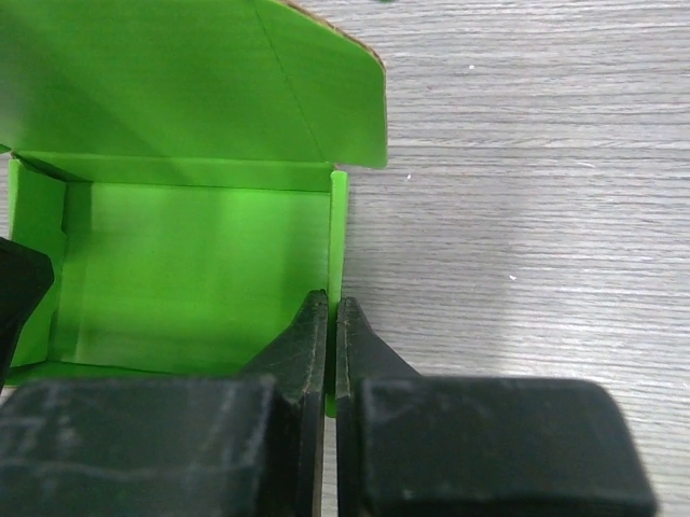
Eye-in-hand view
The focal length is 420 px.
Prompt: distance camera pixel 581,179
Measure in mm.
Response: 152

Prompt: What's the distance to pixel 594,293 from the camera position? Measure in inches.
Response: 5.8

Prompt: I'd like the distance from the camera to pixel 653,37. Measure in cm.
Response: 15.3

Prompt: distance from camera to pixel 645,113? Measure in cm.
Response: 15.1

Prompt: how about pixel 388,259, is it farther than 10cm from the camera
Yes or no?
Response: yes

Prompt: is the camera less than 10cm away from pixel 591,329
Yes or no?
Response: no

